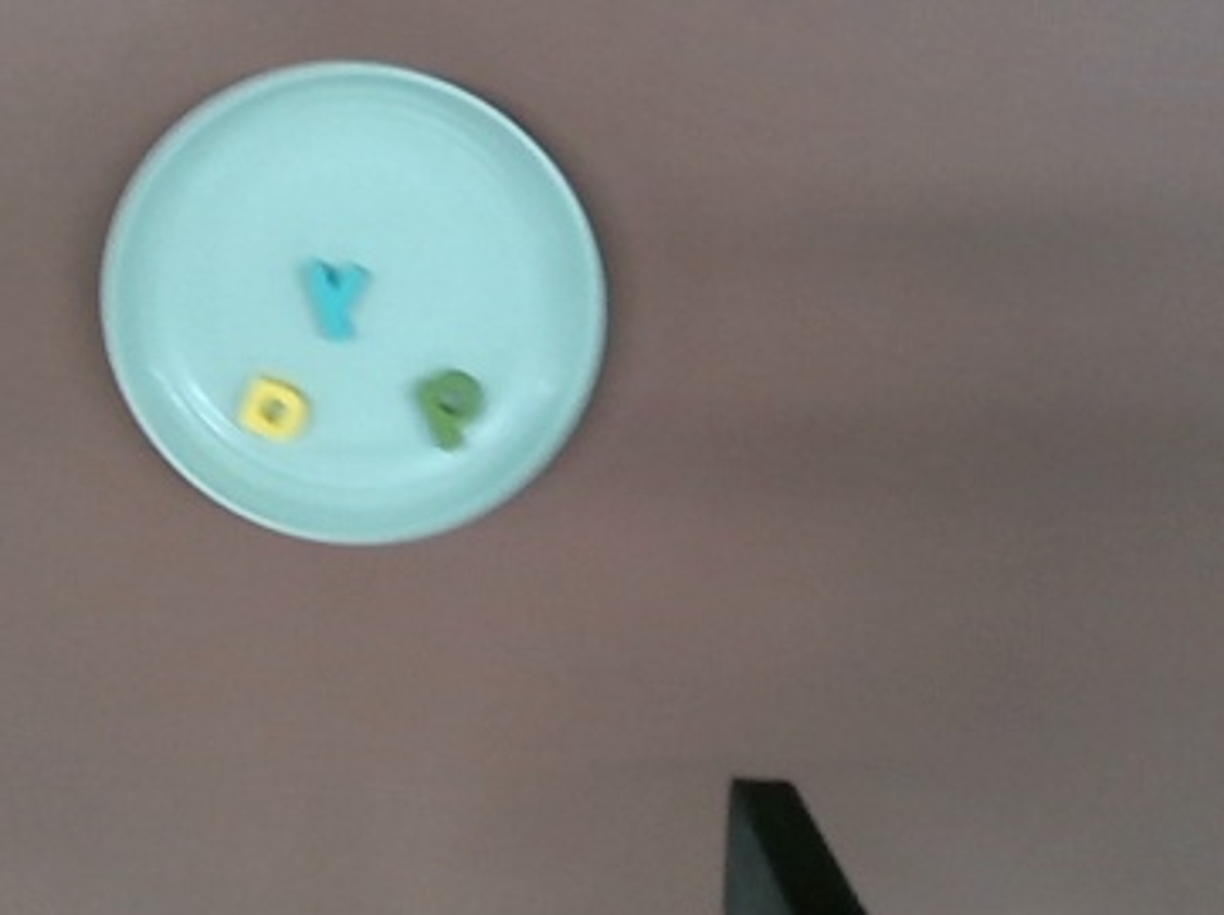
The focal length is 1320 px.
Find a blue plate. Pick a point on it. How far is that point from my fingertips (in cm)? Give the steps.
Where the fingertips would meet: pixel (352, 808), depth ≈ 16.4 cm
Blue plate: pixel (350, 276), depth ≈ 54.4 cm
Forward = object depth - fingertip depth = 54.4 - 16.4 = 38.0 cm
Right of the fingertips ≈ -2.6 cm
Down from the fingertips ≈ -8.2 cm
Distance = sqrt(forward^2 + right^2 + down^2) = sqrt(38.0^2 + (-2.6)^2 + (-8.2)^2) = 39.0 cm
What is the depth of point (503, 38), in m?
0.522
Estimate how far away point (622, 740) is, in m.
0.610
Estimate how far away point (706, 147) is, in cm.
53.4
